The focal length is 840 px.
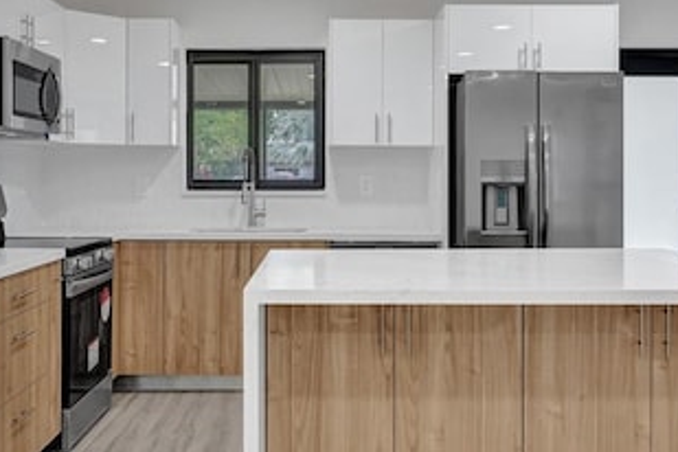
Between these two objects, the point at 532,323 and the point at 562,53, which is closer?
the point at 532,323

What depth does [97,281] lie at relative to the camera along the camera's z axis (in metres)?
4.20

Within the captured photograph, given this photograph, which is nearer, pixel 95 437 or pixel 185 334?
pixel 95 437

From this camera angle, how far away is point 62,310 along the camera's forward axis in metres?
3.76

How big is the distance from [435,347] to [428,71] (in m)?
2.71

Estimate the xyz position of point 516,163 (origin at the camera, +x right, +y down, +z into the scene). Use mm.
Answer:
(978, -348, 4649)

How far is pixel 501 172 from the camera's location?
15.3ft

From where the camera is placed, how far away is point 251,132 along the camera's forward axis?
5338mm

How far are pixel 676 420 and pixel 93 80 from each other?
3561mm

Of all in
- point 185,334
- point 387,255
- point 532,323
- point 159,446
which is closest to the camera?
point 532,323

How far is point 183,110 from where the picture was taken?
5.25 m

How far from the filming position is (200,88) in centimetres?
533

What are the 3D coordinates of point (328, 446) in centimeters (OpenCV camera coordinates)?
(-3, 67, 260)

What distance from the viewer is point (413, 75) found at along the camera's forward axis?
4967 millimetres

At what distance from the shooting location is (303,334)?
8.45 ft

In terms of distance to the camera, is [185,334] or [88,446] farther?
[185,334]

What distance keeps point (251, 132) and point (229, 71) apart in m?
0.42

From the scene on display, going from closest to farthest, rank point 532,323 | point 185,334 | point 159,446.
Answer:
point 532,323 < point 159,446 < point 185,334

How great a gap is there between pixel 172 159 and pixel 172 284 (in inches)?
37.4

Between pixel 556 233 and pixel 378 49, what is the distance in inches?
58.4

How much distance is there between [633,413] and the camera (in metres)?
2.61

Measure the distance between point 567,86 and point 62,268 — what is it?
9.24 feet

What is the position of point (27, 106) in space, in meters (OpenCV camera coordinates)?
(-1.40, -0.54, 3.73)
